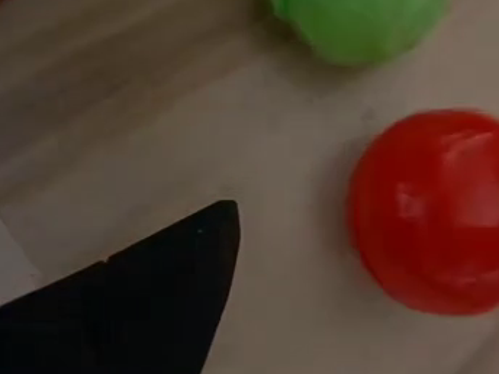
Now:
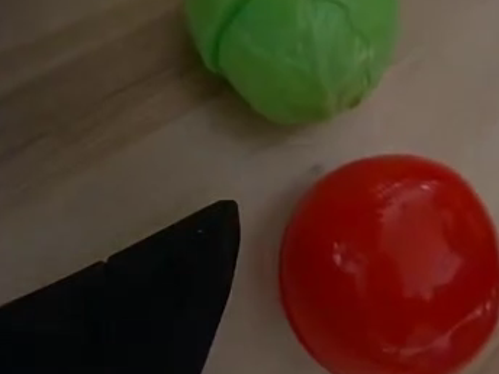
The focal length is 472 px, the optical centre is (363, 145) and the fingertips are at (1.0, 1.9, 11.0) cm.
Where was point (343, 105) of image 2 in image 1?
[401, 47]
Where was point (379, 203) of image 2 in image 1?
[438, 147]
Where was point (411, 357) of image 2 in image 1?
[463, 287]
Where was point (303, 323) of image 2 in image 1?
[370, 251]
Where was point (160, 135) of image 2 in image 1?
[233, 79]
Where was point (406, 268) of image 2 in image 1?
[462, 208]
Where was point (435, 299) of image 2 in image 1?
[487, 237]
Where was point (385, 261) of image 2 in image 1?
[443, 200]
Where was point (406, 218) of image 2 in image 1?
[463, 163]
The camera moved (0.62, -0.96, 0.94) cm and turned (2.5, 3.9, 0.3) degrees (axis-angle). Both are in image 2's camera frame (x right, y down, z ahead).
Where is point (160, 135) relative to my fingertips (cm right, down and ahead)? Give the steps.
Same point in image 1: (233, 79)
Lens distortion: small
With the camera's turn undone = (233, 79) rotated by (-2.5, -3.9, -0.3) degrees = (198, 99)
Disparity in x = 198 - 160 = 38 px
Pixels from centre = 198 - 363 = -165 px
Depth = (focal length * move right - pixels from centre * move ahead) / disparity = (472 * 0.62 - (-165) * 0.94) / 38 = (292.64 - (-155.1)) / 38 = 447.74 / 38 = 11.8 cm
Right of the camera = (x - centre x) * depth / focal length = (160 - 363) * 11.8 / 472 = -5.1 cm
Down from the camera = (y - centre y) * depth / focal length = (135 - 145) * 11.8 / 472 = -0.2 cm
From the fingertips = (right, down, depth) - fingertips = (-5.1, -0.2, 11.8) - (1.0, 1.9, 11.0) = (-6.1, -2.1, 0.8) cm
If I closed now, would that point be between the fingertips? no
